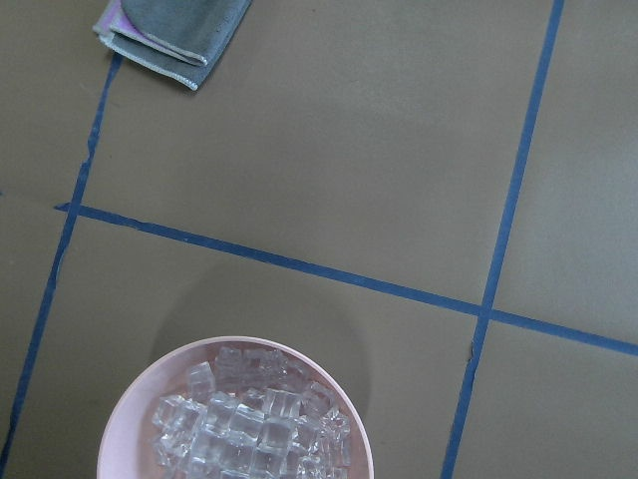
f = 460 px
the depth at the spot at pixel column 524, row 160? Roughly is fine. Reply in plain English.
Roughly 44 cm from the viewpoint.
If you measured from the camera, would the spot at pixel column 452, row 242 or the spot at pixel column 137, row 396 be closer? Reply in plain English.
The spot at pixel column 137, row 396 is in front.
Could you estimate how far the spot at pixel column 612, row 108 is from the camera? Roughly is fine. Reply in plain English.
Roughly 44 cm.
